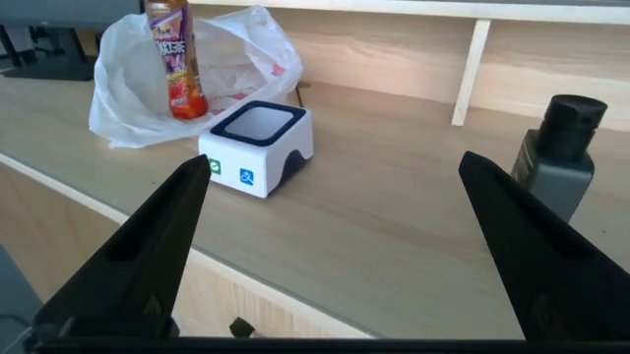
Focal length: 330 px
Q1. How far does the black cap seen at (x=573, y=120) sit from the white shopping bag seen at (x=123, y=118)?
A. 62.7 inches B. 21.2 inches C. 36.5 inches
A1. B. 21.2 inches

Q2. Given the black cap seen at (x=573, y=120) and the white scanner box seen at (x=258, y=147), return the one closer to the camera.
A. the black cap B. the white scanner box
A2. A. the black cap

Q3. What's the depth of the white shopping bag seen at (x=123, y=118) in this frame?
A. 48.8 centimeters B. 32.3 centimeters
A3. A. 48.8 centimeters

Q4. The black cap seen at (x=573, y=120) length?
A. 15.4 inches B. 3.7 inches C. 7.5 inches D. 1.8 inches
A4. D. 1.8 inches

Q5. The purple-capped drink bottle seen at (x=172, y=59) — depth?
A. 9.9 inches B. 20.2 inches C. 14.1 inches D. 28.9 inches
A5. B. 20.2 inches

